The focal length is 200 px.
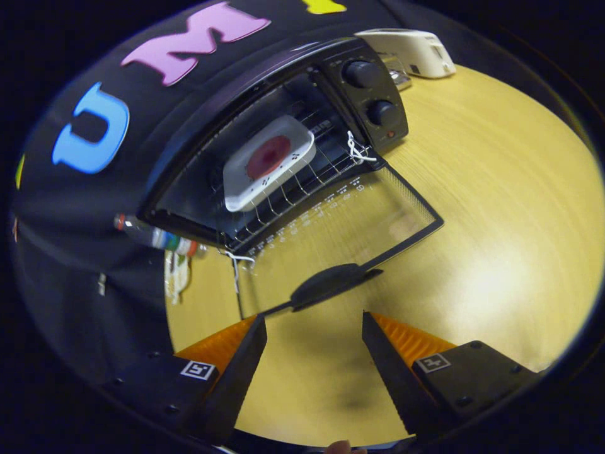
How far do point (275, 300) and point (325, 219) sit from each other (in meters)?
0.156

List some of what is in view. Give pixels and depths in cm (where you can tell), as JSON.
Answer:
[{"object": "door handle", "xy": [329, 284], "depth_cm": 24.6}, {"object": "table", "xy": [501, 208]}]

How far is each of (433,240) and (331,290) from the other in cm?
14.3

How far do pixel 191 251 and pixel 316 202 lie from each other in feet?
1.079

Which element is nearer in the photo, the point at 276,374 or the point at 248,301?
the point at 276,374

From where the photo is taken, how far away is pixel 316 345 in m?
0.211

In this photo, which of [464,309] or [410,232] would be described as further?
[410,232]

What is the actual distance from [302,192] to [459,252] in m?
0.217

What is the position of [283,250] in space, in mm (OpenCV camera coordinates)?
(-29, 41, 315)

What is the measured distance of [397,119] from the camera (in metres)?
0.201

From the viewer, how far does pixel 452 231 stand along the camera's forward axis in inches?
7.46

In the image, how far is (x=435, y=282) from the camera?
0.176 m

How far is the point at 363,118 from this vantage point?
0.630ft

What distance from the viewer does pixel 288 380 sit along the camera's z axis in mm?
198

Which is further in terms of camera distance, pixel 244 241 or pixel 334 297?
pixel 244 241

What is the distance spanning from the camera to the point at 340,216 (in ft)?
0.944

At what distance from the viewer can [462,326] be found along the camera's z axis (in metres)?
0.132

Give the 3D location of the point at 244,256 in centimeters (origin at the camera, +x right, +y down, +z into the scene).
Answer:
(-10.3, 5.9, 34.9)
